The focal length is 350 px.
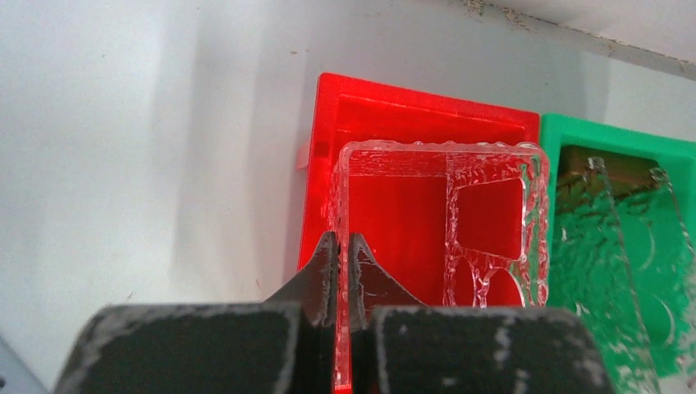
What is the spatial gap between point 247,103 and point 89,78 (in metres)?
0.088

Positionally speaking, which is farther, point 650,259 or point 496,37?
point 496,37

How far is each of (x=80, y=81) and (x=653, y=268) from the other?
368 millimetres

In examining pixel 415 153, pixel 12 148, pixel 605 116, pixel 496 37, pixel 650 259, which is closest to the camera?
pixel 415 153

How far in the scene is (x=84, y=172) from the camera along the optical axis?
0.201m

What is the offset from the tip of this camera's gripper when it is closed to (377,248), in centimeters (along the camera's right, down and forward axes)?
(2.0, 1.5, 8.7)

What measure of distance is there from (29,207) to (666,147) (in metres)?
0.366

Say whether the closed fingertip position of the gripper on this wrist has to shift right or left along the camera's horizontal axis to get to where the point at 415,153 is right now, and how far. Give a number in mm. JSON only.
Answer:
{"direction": "right", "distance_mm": 29}

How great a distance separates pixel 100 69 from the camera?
0.661 ft

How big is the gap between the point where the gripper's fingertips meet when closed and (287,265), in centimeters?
9.2

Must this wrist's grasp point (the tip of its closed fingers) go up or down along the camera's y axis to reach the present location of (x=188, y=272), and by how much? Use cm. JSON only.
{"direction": "down", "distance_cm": 2.7}

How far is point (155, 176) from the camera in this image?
209 millimetres

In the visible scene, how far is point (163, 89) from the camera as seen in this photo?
20.9cm

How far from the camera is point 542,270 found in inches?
6.18

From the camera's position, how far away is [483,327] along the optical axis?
0.108 ft

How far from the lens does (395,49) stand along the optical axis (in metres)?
0.243

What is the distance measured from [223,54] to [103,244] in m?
0.133

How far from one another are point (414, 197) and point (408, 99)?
92 mm

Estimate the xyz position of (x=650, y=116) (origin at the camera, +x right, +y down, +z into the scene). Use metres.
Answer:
(0.254, -0.068, 0.296)

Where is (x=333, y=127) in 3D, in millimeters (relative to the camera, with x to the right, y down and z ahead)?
(-7, -31, 155)

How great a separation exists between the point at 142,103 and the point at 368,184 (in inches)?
5.71

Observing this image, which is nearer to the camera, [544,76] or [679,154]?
[679,154]

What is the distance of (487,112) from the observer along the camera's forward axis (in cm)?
17.1

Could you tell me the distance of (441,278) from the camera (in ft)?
0.781

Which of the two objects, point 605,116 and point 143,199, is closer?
point 143,199

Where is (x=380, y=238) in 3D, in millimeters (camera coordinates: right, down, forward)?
(20, 27, 236)

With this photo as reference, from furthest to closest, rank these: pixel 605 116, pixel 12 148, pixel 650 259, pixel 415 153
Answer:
pixel 605 116
pixel 650 259
pixel 12 148
pixel 415 153
